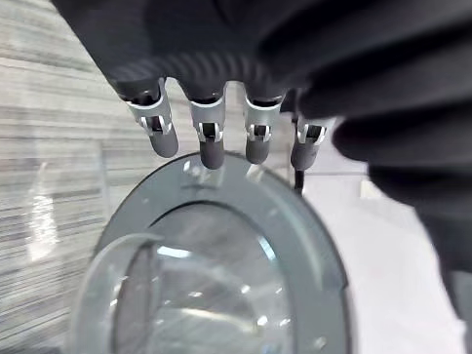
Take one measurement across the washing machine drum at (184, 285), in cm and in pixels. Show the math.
Real size ≈ 26.0 cm
Endpoints: (82, 285), (346, 285)
Apparent size = 346 − 82 = 264 px
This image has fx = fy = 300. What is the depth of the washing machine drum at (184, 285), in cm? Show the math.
Depth = focal length × real size / apparent size = 300 × 26.0 / 264 = 29.5 cm
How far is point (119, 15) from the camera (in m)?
0.072
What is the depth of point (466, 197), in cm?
6.3
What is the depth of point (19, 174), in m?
0.547
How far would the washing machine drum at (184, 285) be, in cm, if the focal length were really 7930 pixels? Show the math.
Depth = focal length × real size / apparent size = 7930 × 26.0 / 264 = 781.0 cm
